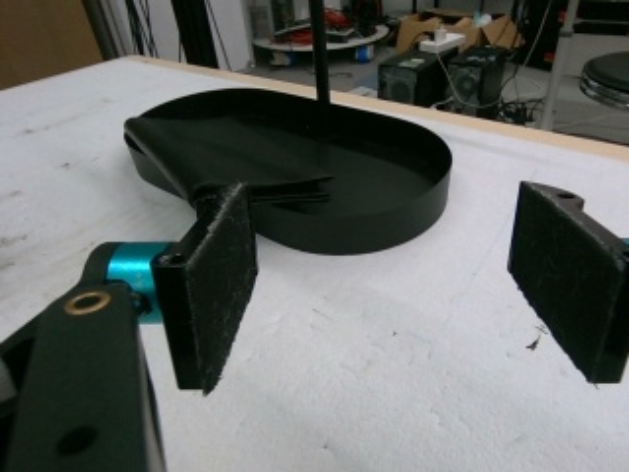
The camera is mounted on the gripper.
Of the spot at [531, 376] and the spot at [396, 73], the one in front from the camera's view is the spot at [531, 376].
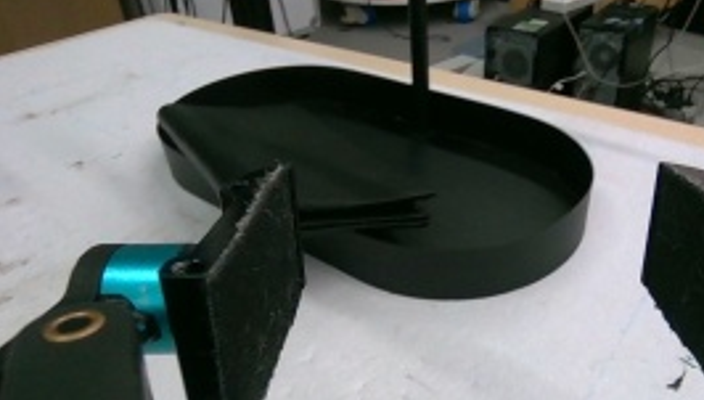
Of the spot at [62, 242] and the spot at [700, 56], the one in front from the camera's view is the spot at [62, 242].
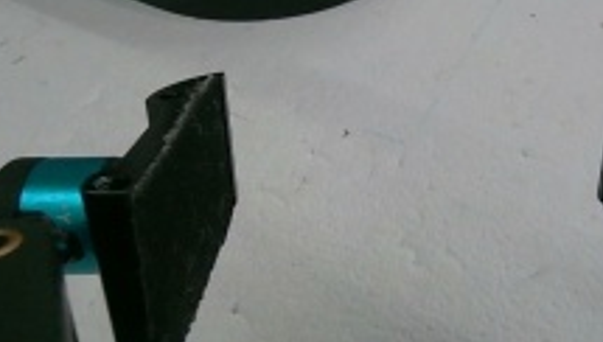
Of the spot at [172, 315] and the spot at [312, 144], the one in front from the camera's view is the spot at [172, 315].
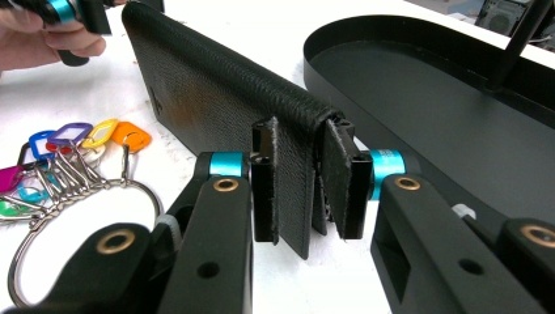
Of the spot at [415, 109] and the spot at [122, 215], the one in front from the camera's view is the spot at [122, 215].
